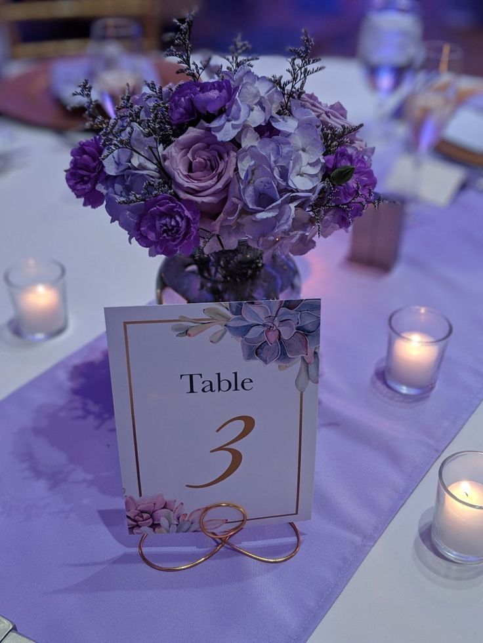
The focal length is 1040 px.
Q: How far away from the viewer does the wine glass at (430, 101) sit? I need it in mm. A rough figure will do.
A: 1041 millimetres.
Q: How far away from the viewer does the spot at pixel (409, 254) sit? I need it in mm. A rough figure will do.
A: 1007 millimetres.
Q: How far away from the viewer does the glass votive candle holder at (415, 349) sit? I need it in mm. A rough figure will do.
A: 804 millimetres.
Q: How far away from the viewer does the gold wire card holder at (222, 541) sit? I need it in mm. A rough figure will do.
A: 705 millimetres.
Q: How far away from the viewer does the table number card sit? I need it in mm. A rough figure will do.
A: 681 millimetres.
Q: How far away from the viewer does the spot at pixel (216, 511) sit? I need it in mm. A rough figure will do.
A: 707 millimetres.
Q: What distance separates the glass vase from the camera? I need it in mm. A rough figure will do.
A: 759 millimetres.
